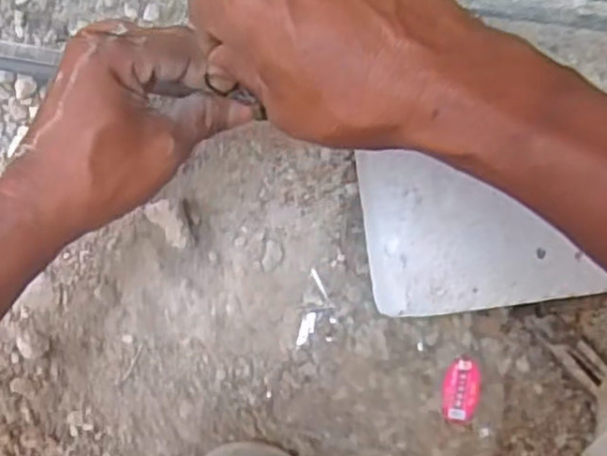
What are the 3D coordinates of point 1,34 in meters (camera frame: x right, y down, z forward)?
(-0.203, -0.130, 0.486)

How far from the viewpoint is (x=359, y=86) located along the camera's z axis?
0.265m

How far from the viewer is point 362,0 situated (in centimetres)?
26.6

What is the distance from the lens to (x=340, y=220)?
52.8 centimetres

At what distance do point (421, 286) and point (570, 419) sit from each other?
190mm

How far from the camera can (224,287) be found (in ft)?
1.704

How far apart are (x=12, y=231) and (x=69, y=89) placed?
6.7cm

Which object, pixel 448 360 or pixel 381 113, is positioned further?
pixel 448 360

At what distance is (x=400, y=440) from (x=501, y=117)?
0.336m

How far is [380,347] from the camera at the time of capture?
51.6cm

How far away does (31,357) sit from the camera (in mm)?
492

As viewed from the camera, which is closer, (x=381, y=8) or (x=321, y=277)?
(x=381, y=8)

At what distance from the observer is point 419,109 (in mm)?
261

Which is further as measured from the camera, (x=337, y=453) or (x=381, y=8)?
(x=337, y=453)

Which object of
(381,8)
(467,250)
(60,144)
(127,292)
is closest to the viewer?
(381,8)

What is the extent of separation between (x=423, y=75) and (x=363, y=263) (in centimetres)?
27.7

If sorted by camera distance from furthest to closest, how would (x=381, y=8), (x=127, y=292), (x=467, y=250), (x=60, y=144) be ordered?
(x=127, y=292), (x=467, y=250), (x=60, y=144), (x=381, y=8)

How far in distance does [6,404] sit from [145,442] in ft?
0.324

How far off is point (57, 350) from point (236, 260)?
0.140 metres

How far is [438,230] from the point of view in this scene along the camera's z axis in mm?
459

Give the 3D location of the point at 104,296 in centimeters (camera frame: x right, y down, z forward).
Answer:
(-14.1, 4.9, 50.6)

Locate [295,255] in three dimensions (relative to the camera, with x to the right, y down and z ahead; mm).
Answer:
(-6, 20, 519)

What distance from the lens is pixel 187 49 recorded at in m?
0.346
